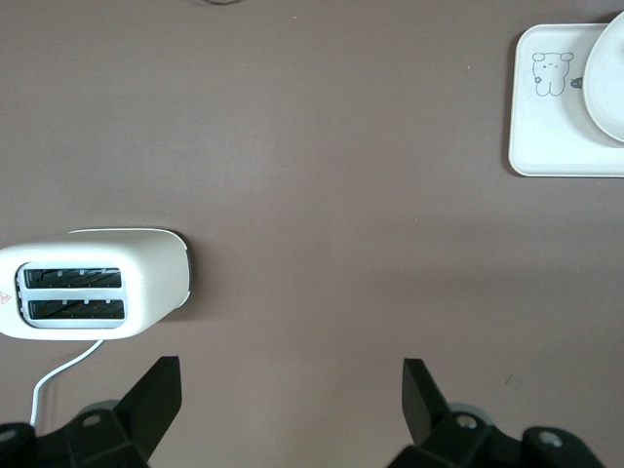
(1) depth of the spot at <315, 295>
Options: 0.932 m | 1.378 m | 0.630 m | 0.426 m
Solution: 0.630 m
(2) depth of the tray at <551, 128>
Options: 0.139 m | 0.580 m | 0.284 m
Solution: 0.580 m
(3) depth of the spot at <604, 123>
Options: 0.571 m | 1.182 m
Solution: 0.571 m
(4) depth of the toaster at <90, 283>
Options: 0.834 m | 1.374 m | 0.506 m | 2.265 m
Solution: 0.506 m
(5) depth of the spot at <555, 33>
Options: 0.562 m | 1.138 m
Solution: 0.562 m
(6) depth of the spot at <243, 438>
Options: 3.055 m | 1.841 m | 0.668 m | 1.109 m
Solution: 0.668 m
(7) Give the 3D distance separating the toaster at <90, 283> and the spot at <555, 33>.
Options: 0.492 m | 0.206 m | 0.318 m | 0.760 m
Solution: 0.760 m
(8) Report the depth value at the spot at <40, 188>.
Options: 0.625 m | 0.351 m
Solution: 0.625 m
